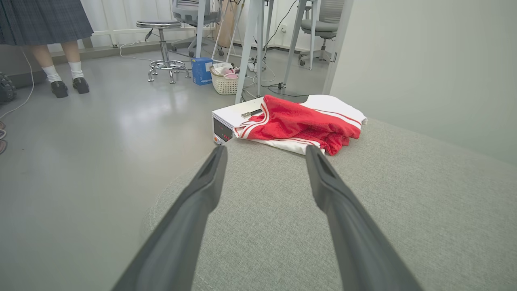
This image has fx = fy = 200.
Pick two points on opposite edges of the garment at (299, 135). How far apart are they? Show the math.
Physical size ~ 8.9 cm
Endpoints: (299, 153), (301, 103)
Apparent size = sqrt((301 - 299)**2 + (153 - 103)**2) = 50 px
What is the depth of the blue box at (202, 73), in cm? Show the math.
Physical size ~ 21.2 cm
Endpoints: (202, 57), (202, 84)
Apparent size = 84 - 57 = 27 px
Distance = focal length * physical size / apparent size = 200 * 21.2 / 27 = 157.0 cm
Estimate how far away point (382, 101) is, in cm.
67.9
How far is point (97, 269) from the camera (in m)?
0.529
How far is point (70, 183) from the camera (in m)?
0.772
